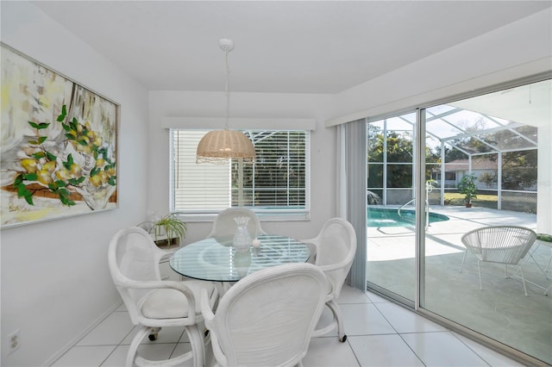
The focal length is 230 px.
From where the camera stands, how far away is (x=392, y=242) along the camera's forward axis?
9.11 ft

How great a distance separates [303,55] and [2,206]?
2429mm

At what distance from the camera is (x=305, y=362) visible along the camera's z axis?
1.74 meters

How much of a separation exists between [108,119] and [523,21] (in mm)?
3531

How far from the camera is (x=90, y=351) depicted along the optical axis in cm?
183

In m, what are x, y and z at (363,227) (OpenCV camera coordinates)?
(1.08, 0.55, 2.87)

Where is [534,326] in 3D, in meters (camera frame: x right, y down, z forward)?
(2.00, 1.11, 1.80)

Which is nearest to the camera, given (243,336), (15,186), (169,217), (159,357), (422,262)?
(243,336)

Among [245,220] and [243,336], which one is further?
[245,220]

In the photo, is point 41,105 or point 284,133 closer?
point 41,105

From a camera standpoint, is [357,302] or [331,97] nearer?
[357,302]

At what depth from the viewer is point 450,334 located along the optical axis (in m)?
2.07

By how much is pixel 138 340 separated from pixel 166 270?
48.3 inches

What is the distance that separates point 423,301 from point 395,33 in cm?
254

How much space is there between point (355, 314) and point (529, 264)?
1458 millimetres

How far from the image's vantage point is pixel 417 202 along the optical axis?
2.46m

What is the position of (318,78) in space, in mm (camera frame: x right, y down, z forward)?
(500, -1228, 2734)

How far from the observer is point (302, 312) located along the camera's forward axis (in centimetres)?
111

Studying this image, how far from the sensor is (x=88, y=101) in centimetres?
201

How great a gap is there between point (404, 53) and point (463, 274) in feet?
6.99

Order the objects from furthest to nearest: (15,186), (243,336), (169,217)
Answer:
(169,217)
(15,186)
(243,336)

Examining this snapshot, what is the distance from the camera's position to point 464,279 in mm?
2158

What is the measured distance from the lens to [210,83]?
2887mm
